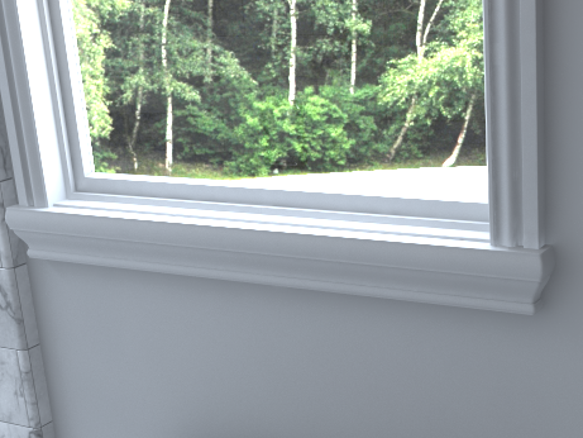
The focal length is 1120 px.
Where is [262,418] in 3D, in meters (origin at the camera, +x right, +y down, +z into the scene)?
(-0.05, 0.34, 1.91)

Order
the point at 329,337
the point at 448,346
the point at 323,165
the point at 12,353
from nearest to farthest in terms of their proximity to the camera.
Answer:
the point at 448,346 < the point at 329,337 < the point at 12,353 < the point at 323,165

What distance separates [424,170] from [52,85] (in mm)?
1092

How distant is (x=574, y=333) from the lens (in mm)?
1557

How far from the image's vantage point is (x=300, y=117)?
1384 centimetres

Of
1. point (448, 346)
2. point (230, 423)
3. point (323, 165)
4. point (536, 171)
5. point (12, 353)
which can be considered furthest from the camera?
point (323, 165)

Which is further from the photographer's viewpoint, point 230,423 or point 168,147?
point 168,147

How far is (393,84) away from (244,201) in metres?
12.0

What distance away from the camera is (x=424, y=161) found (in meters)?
13.7

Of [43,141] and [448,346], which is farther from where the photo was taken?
[43,141]

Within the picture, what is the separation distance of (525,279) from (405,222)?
24 centimetres

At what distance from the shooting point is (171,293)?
1.95 metres

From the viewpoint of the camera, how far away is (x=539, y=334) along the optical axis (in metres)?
1.59

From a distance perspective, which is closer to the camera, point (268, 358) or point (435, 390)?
point (435, 390)

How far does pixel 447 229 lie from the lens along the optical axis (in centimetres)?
165

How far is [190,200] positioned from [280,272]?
0.78 ft

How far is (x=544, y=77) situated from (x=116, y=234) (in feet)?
2.59

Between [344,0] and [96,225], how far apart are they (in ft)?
39.5

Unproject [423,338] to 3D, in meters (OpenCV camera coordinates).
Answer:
(0.20, 0.18, 1.70)

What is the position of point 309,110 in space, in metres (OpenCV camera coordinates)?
(0.22, -1.31, 13.81)

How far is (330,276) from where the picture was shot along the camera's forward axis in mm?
1726

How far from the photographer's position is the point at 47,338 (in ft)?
7.06

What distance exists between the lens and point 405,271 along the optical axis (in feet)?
5.37
